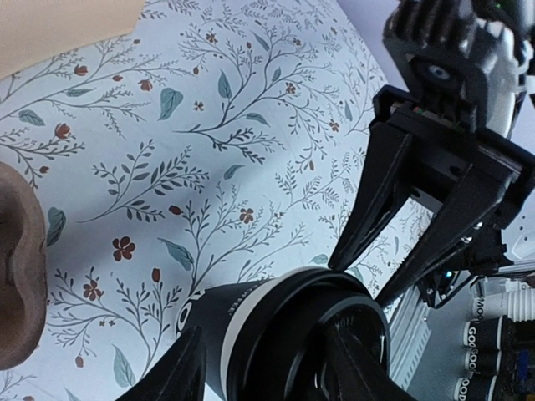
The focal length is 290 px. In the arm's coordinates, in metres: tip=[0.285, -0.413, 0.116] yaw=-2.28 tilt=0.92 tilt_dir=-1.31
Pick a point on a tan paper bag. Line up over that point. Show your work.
Tan paper bag: pixel (65, 27)
Spot straight below the gripper: (266, 340)
Gap right in the picture ~ -0.113 m
Gap up in the picture ~ 0.176 m
Picture right, in the arm's axes = (cos(yaw), sin(yaw)) = (cos(-2.28), sin(-2.28)) = (-0.651, -0.759)
Picture up, in the arm's axes = (-sin(yaw), cos(yaw)) = (0.759, -0.651)
Move = gap right * picture right + gap up * picture up = -0.113 * (-0.651, -0.759) + 0.176 * (0.759, -0.651) = (0.207, -0.029) m
Goal = tip + move = (0.285, -0.413) + (0.207, -0.029) = (0.492, -0.442) m
Distance to move = sqrt(0.207**2 + (-0.029)**2) = 0.209 m
Lined up before the move (within 0.02 m)? 0.209 >= 0.02, so no
